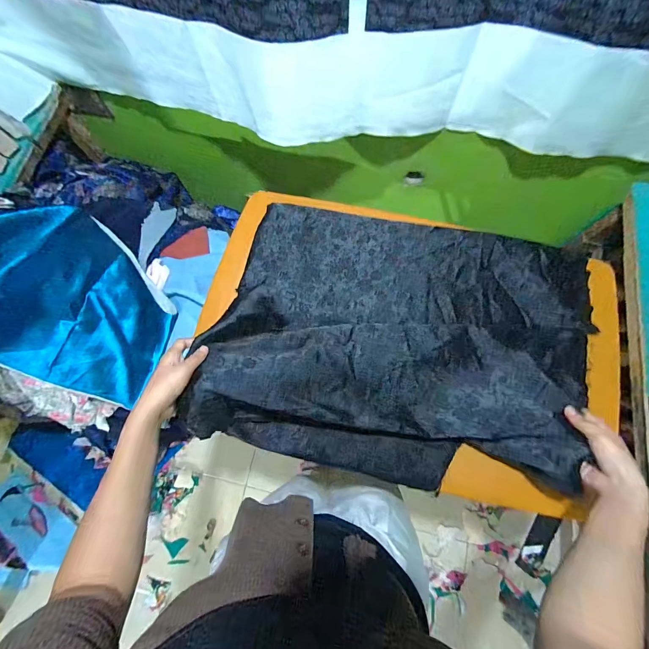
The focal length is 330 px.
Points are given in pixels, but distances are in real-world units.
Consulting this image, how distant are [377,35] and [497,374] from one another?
714mm

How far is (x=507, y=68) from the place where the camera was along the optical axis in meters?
0.682

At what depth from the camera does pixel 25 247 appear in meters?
0.773

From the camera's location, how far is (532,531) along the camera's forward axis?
3.673ft

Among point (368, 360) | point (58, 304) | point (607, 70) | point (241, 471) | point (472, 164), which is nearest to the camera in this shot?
point (368, 360)

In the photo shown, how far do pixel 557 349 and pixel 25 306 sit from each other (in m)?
1.114

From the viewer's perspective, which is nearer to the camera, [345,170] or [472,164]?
[472,164]

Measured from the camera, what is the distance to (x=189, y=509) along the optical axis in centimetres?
115.1

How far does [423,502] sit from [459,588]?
0.848 ft

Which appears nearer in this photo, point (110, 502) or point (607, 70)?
point (110, 502)

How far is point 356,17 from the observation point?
652 mm

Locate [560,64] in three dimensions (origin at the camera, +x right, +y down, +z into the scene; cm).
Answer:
(46.2, -51.0, 63.9)

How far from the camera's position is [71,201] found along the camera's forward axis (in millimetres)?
865

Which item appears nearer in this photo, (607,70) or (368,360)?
(368,360)

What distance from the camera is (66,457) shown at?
1168mm

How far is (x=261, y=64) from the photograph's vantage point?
0.696m

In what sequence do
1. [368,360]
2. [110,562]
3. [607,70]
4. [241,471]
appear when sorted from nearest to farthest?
1. [110,562]
2. [368,360]
3. [607,70]
4. [241,471]

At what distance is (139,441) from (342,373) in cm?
29.8

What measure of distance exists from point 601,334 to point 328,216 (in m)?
0.547

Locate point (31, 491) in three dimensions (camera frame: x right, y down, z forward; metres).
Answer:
(-1.051, 0.601, 1.171)

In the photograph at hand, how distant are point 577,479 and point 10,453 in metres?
1.655

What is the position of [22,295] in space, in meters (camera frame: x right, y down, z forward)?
(-0.697, -0.067, 0.751)

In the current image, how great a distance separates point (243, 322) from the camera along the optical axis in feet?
1.755
